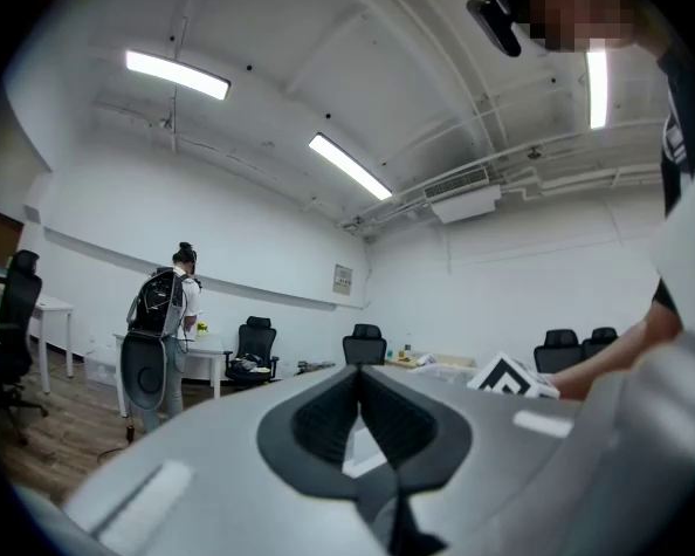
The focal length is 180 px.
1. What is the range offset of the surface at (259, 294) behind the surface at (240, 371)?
0.84 m.
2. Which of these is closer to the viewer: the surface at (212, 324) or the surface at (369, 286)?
The surface at (212, 324).
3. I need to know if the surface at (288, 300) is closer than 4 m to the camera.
Yes.
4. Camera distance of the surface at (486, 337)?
1.94 m.
